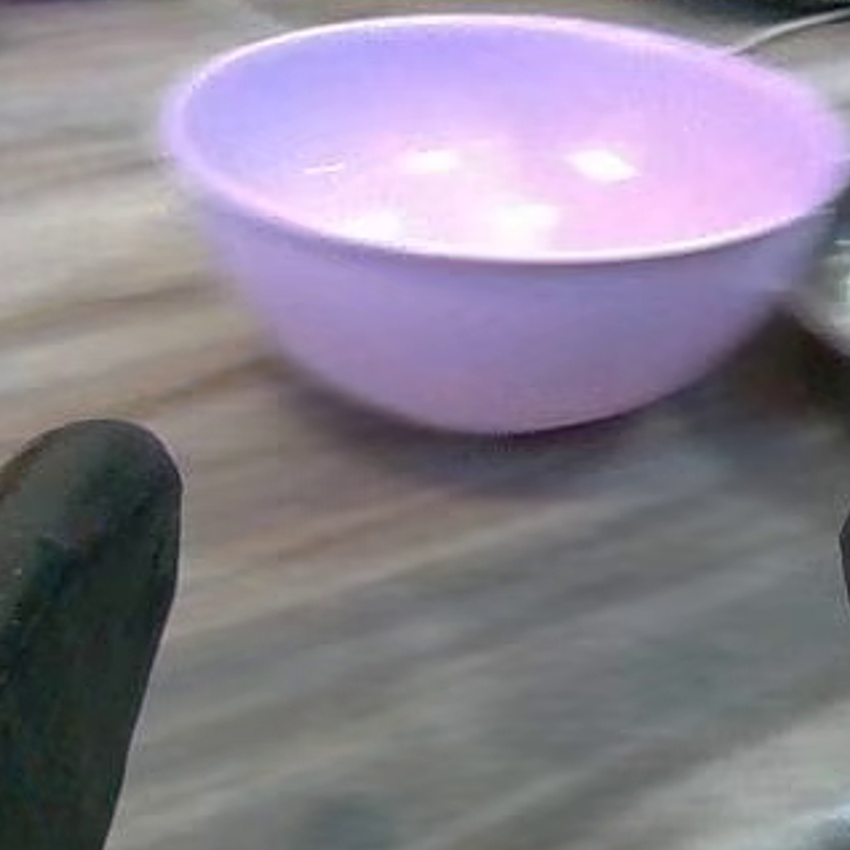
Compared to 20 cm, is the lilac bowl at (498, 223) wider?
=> No
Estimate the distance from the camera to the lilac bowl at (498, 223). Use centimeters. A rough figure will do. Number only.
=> 27
